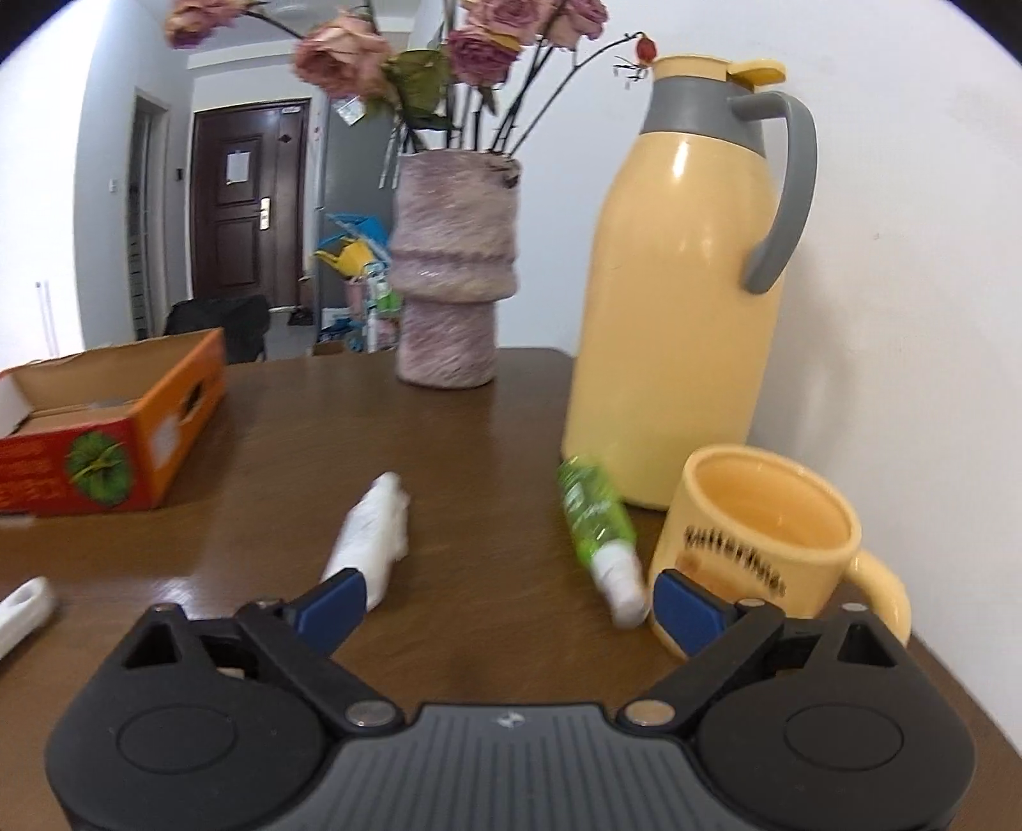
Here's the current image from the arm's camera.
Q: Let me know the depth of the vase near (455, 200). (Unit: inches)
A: about 15.0 in
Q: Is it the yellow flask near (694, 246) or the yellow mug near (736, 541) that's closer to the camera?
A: the yellow mug
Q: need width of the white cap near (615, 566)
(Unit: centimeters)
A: about 2.1 cm
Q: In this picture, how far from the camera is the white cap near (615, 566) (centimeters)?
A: about 22.9 cm
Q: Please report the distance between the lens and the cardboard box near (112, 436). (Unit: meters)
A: about 0.221 m
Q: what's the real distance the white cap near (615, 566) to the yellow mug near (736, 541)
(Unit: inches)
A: about 2.8 in
